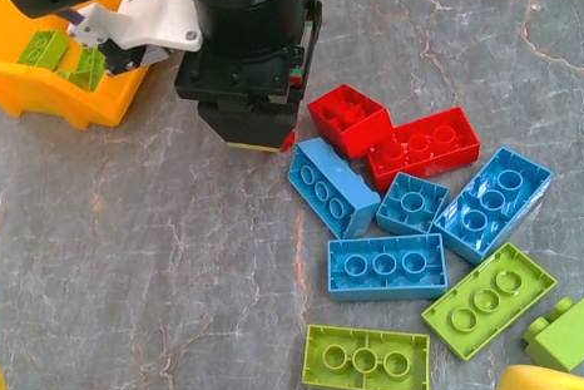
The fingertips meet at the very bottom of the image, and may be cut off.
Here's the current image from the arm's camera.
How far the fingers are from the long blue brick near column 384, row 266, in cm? 20.8 cm.
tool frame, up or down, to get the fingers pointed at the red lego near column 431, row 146 Down.
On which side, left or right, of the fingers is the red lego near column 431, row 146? Right.
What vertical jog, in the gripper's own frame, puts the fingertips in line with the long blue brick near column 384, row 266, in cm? Down by 8.5 cm.
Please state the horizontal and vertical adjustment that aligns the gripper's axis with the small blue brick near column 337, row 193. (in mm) Right by 54 mm and down by 56 mm.
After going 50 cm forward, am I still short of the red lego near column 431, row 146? No.
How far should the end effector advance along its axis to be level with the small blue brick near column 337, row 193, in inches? 8.3 in.
